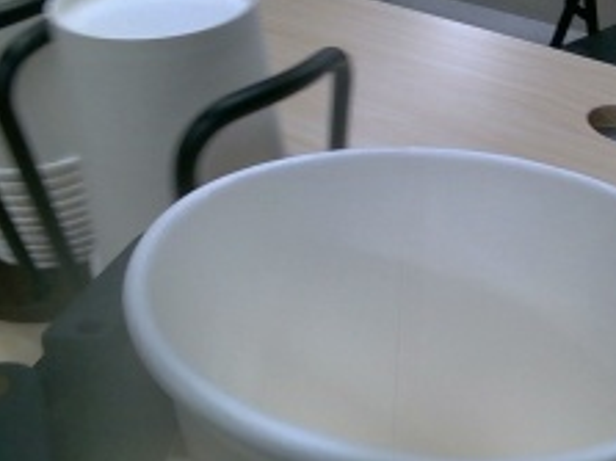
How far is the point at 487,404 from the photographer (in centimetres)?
9.7

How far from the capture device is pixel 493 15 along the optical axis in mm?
1676

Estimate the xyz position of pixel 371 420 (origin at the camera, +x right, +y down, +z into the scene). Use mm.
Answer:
(12, 34, 108)

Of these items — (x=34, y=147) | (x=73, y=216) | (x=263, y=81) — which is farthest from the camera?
(x=73, y=216)

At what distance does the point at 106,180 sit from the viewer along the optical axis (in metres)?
0.171

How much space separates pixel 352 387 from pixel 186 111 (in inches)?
3.43

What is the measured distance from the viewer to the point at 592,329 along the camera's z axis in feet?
0.278

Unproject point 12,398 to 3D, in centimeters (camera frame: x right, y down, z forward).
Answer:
(-3.0, 1.7, 6.3)

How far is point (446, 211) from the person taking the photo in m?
0.095

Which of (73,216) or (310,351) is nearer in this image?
(310,351)

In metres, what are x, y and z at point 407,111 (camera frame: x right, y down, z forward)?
(0.066, -0.078, 0.391)

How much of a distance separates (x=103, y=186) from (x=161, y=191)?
18 mm

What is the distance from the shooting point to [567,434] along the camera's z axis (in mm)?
88

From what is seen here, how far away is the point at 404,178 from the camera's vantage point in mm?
95

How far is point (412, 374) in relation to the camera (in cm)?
10.3

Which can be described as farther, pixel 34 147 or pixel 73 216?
pixel 73 216

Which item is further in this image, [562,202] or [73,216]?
[73,216]

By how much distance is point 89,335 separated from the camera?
0.067m

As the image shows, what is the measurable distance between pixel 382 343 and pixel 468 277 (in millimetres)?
18

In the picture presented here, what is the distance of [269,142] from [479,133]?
225mm

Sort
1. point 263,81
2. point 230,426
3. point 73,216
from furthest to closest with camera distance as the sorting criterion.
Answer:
point 73,216
point 263,81
point 230,426

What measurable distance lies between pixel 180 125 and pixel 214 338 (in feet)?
0.284

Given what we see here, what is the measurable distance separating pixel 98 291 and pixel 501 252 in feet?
0.192
